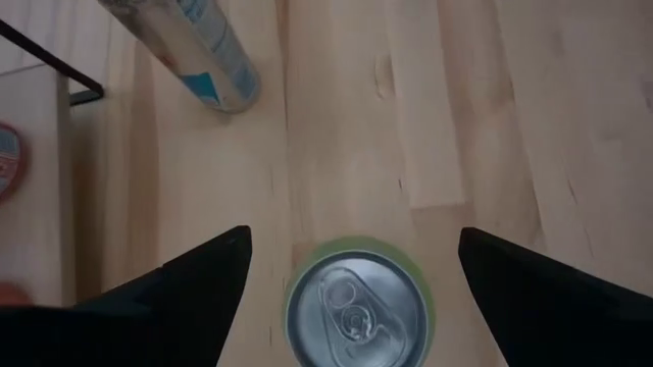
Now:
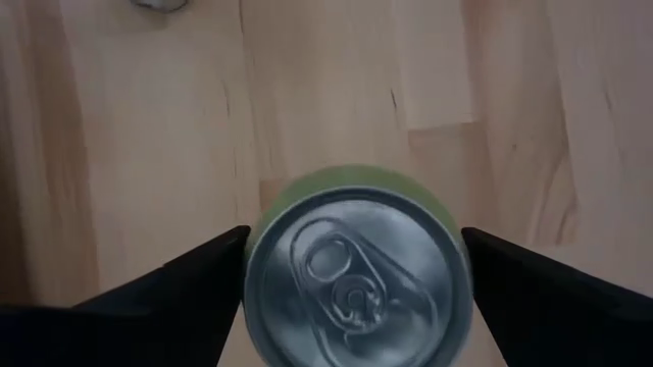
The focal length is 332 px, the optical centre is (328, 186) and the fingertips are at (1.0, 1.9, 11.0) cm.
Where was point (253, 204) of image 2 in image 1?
[286, 262]
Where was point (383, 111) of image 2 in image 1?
[391, 192]
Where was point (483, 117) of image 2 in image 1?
[471, 200]
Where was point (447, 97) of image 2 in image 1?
[442, 183]
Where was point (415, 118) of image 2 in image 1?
[417, 199]
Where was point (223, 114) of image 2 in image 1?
[268, 192]
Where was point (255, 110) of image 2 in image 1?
[292, 188]
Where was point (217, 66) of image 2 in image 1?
[266, 154]
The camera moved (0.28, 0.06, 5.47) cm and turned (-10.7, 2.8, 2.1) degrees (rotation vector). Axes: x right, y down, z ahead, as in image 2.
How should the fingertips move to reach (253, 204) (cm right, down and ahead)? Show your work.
Same point in image 1: (286, 262)
Lens distortion: small
Without the rotation = (286, 262) rotated by (10.7, -2.8, -2.1) degrees = (272, 201)
Shift in x = 272 − 253 = 19 px
Pixels from centre = 272 − 328 = -56 px
Depth = (focal length × move right − pixels from centre × move ahead) / shift = (332 × 0.28 − (-56) × 5.47) / 19 = (92.96 − (-306.32)) / 19 = 399.28 / 19 = 21.0 cm
Right of the camera = (x − centre x) × depth / focal length = (253 − 328) × 21.0 / 332 = -4.7 cm
Down from the camera = (y − centre y) × depth / focal length = (204 − 186) × 21.0 / 332 = 1.1 cm
Offset = (right, down, depth) − fingertips = (-4.7, 1.1, 21.0) − (1.0, 1.9, 11.0) = (-5.7, -0.8, 10.0) cm
If I closed now, would that point be between the fingertips? no
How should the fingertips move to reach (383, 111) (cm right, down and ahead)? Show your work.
Same point in image 1: (391, 192)
Lens distortion: small
Without the rotation = (391, 192) rotated by (10.7, -2.8, -2.1) degrees = (374, 128)
Shift in y = 128 − 111 = 17 px
Pixels from centre = 128 − 186 = -58 px
Depth = (focal length × move down − pixels from centre × move ahead) / shift = (332 × 0.06 − (-58) × 5.47) / 17 = (19.92 − (-317.26)) / 17 = 337.18 / 17 = 19.8 cm
Right of the camera = (x − centre x) × depth / focal length = (383 − 328) × 19.8 / 332 = 3.3 cm
Down from the camera = (y − centre y) × depth / focal length = (111 − 186) × 19.8 / 332 = -4.5 cm
Offset = (right, down, depth) − fingertips = (3.3, -4.5, 19.8) − (1.0, 1.9, 11.0) = (2.3, -6.4, 8.8) cm
If I closed now, would that point be between the fingertips? no
